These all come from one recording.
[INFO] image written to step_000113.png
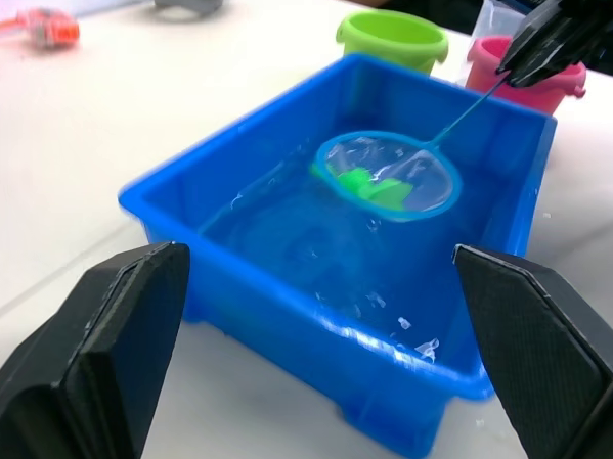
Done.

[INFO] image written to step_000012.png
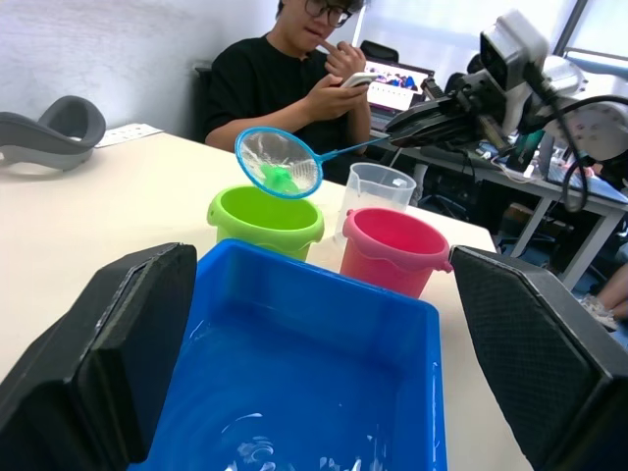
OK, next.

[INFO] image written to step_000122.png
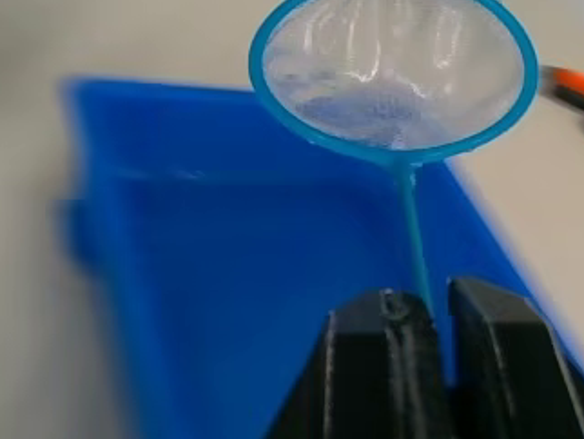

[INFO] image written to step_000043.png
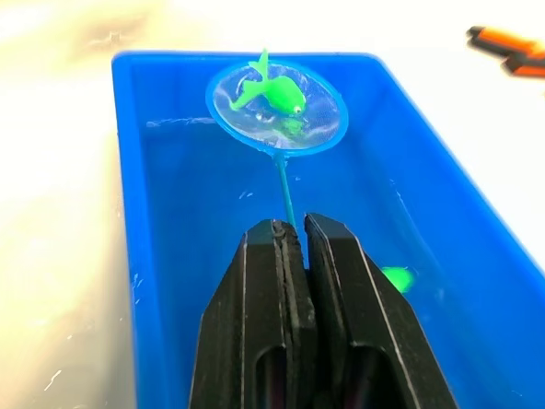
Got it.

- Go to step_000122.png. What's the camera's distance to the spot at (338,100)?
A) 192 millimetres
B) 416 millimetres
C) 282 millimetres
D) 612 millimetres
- A
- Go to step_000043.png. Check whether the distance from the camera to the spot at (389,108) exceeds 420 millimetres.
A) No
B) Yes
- A
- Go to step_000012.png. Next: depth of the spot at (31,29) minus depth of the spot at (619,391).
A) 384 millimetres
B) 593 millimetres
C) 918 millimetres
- B
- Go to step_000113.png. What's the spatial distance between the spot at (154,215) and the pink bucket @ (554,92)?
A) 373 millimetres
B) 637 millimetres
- A
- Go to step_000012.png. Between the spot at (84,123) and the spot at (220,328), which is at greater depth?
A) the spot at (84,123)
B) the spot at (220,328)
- A
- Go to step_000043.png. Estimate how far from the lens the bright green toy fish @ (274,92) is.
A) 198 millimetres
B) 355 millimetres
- A
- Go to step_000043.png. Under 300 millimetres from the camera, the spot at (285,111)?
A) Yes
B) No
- A
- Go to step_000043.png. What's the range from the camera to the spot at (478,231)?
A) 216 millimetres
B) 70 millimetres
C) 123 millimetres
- A
